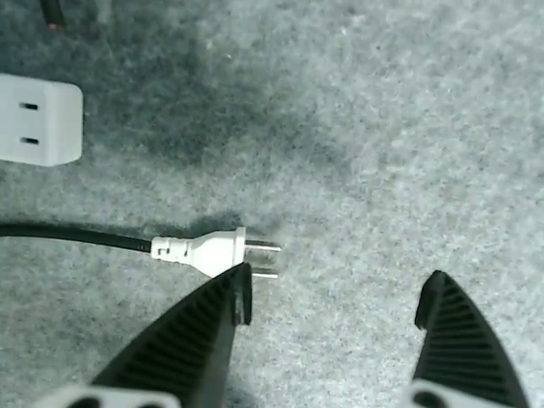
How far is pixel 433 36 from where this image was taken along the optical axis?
14.8cm

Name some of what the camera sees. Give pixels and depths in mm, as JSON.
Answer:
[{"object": "two-prong plug", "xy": [208, 250], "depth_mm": 161}]

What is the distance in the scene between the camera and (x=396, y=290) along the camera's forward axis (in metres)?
0.174

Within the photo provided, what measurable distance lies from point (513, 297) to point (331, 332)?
0.278 feet

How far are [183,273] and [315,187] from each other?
69 millimetres

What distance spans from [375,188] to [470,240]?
49 millimetres

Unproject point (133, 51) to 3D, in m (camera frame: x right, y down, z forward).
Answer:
(-0.056, -0.058, 0.145)

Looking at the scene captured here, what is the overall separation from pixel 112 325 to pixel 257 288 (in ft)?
0.223

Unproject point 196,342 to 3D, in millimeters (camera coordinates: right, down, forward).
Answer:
(-20, 33, 92)

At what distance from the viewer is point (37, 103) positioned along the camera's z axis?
131 mm

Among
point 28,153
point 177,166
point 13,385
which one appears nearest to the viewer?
point 28,153

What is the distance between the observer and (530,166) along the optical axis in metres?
0.161

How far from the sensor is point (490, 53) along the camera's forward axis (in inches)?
5.91

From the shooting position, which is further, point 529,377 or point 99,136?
point 529,377

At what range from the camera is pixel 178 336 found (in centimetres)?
9.1

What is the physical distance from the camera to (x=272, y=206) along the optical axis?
0.530 feet

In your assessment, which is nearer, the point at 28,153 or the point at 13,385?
the point at 28,153

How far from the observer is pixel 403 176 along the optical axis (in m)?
0.160
